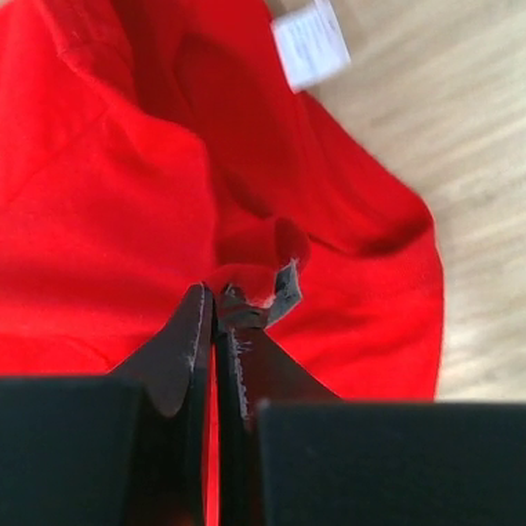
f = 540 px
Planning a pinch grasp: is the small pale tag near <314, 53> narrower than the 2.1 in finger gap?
Yes
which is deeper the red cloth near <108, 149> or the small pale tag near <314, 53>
The red cloth
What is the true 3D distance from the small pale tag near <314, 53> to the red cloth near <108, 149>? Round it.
0.11 m
